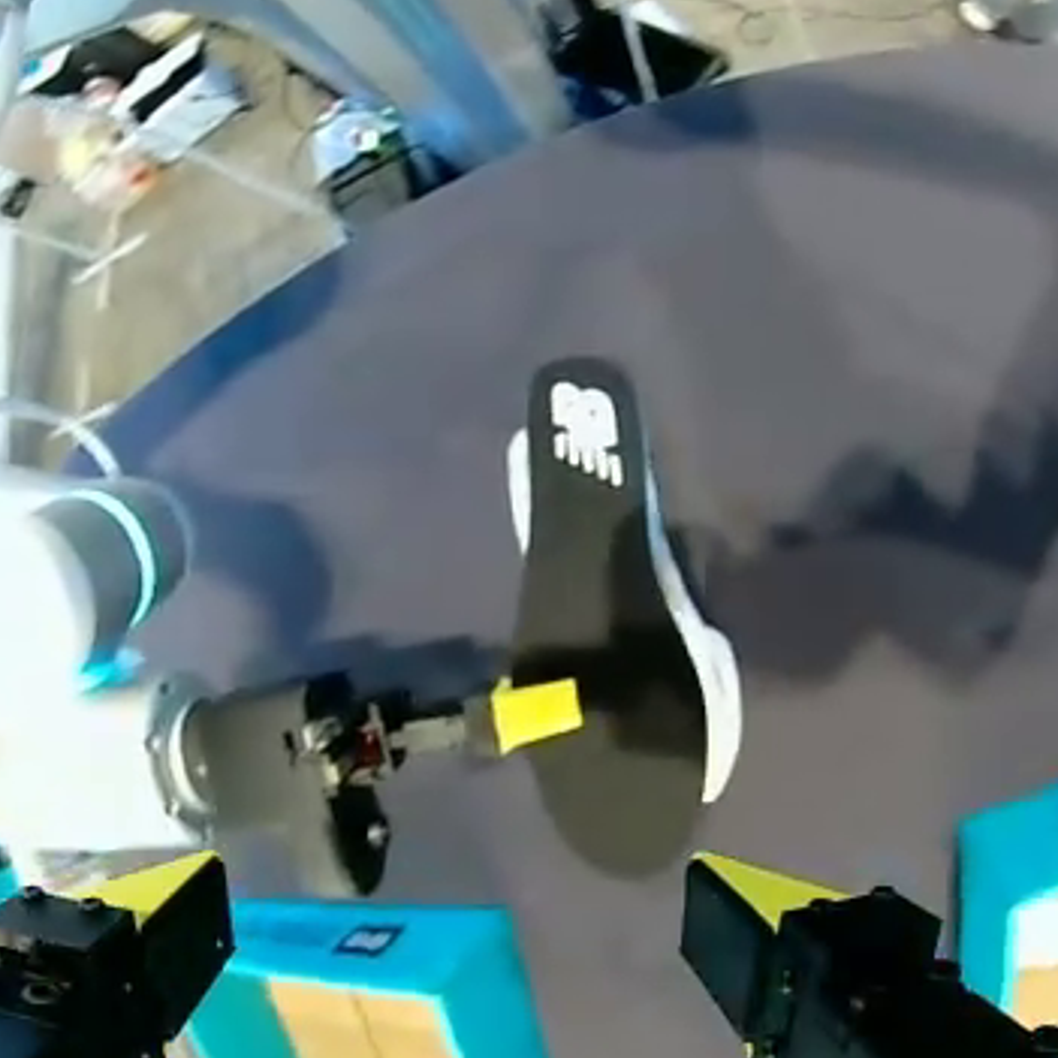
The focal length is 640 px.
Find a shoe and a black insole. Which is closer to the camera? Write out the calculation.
Shoe: pixel (709, 646), depth: about 42.6 cm
Black insole: pixel (622, 782), depth: about 28.1 cm
Comparison: 28.1 < 42.6
Closer to the camera: black insole
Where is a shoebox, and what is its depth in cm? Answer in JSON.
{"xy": [366, 1032], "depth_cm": 62.7}
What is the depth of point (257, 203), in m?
1.521
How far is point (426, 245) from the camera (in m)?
0.509
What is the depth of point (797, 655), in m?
0.420
